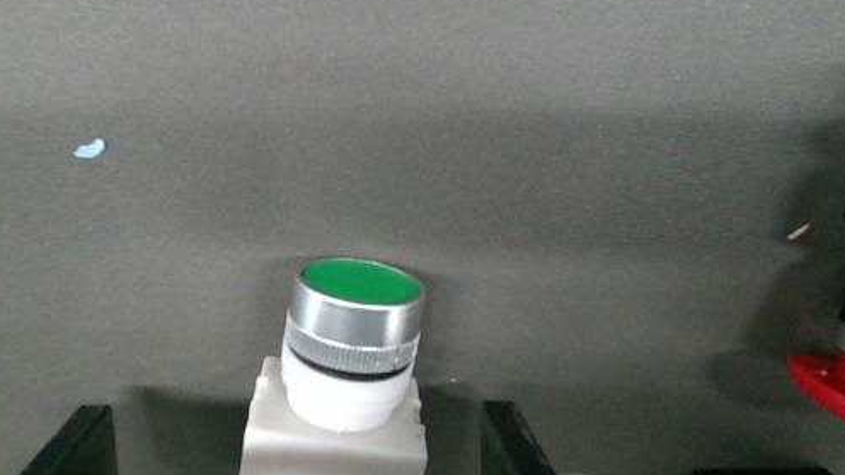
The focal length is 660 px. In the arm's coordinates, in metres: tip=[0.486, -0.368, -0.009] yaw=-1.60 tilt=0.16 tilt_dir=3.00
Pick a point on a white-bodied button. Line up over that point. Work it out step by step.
White-bodied button: at (334, 411)
Going straight down, the gripper lands at: (301, 449)
Offset right in the picture ≈ 0.010 m
Offset up in the picture ≈ 0.029 m
Picture right, in the arm's axes = (cos(yaw), sin(yaw)) = (cos(-1.60), sin(-1.60)) = (-0.029, -1.000)
Picture up, in the arm's axes = (-sin(yaw), cos(yaw)) = (1.000, -0.029)
Move = offset right · picture right + offset up · picture up = 0.010 · (-0.029, -1.000) + 0.029 · (1.000, -0.029) = (0.029, -0.011) m
New position = tip + move = (0.486, -0.368) + (0.029, -0.011) = (0.515, -0.379) m
Length of the move = √(0.029² + (-0.011)²) = 0.031 m
Lined up before moving (within 0.02 m)? 0.031 ≥ 0.02, so no
